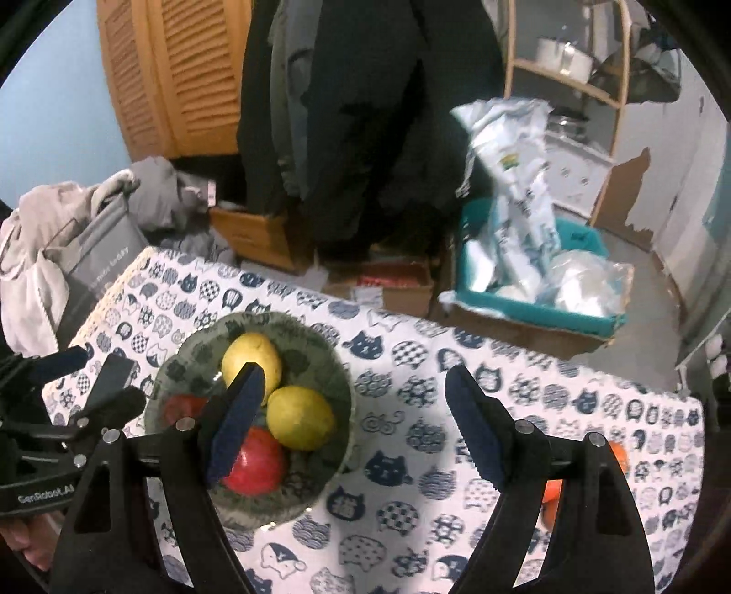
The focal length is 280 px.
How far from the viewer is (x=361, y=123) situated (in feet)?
1.218

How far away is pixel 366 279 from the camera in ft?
2.508

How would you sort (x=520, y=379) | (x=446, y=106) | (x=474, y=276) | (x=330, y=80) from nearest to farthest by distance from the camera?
1. (x=520, y=379)
2. (x=330, y=80)
3. (x=446, y=106)
4. (x=474, y=276)

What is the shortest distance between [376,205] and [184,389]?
1.600ft

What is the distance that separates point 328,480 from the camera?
0.232 metres

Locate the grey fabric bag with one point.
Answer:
(98, 270)

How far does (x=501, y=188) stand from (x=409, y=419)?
35.5cm

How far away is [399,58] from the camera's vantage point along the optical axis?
0.311 m

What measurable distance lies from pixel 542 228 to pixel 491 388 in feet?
1.103

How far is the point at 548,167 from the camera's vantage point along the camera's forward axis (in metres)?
0.467

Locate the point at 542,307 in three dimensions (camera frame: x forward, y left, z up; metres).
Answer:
(0.371, -0.296, -0.018)

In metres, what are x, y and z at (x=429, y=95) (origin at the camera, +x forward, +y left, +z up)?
(0.362, -0.123, 0.324)

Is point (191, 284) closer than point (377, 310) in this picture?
No

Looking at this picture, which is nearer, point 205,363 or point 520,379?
point 520,379

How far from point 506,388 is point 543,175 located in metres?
0.422

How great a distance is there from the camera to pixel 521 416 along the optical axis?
0.848 ft

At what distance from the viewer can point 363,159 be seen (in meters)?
0.438

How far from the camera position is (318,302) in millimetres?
366
